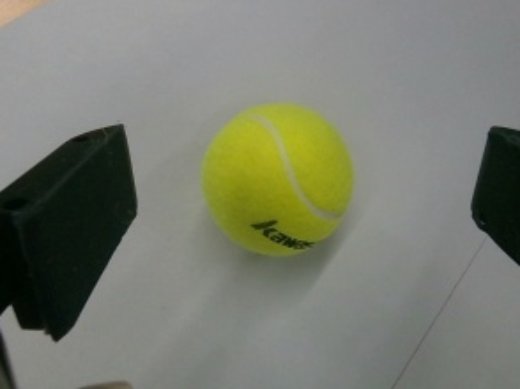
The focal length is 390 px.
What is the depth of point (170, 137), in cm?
21.2
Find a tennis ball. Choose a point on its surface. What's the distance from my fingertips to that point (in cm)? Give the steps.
Where the fingertips would meet: at (296, 160), depth ~ 10.8 cm
Tennis ball: at (278, 179), depth ~ 14.1 cm
Ahead = object depth - fingertip depth = 14.1 - 10.8 = 3.3 cm
Right of the fingertips ~ -0.5 cm
Down from the fingertips ~ 0.5 cm
Distance = sqrt(ahead**2 + right**2 + down**2) = sqrt(3.3**2 + (-0.5)**2 + 0.5**2) = 3.4 cm
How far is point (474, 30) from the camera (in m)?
0.273
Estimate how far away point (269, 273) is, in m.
0.186
